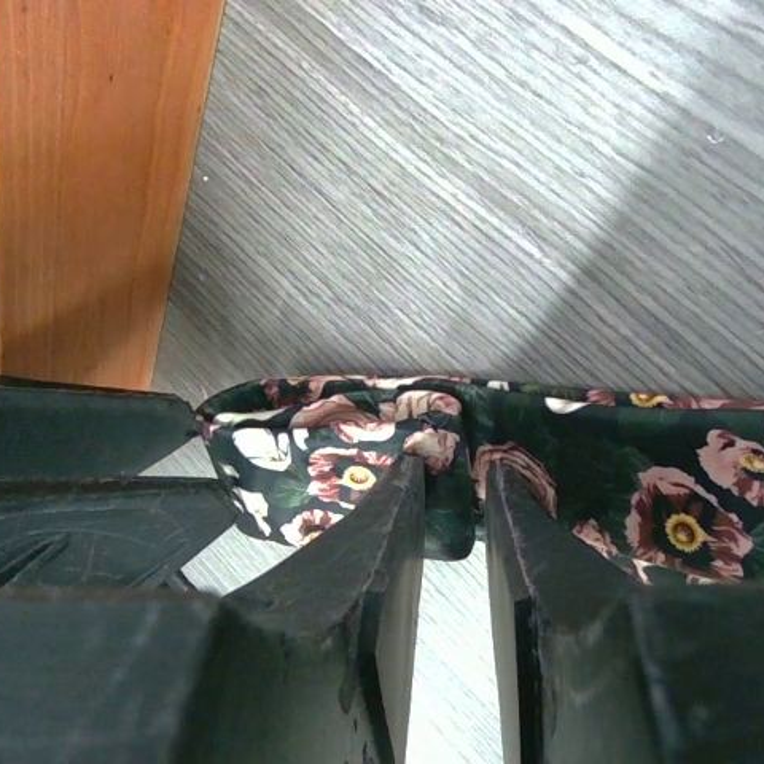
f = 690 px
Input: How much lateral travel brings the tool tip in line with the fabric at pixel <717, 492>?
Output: 4.3 centimeters right, roughly.
